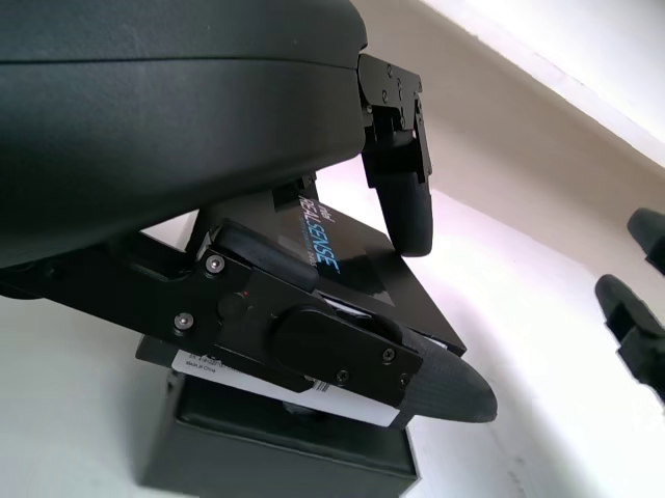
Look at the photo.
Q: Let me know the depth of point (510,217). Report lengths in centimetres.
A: 67.0 centimetres
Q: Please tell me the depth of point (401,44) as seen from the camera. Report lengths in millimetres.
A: 530 millimetres
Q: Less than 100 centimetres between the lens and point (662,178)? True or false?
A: true
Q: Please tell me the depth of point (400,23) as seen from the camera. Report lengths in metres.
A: 0.520 metres
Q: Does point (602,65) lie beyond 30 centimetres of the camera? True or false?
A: true
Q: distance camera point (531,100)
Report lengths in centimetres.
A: 59.0 centimetres
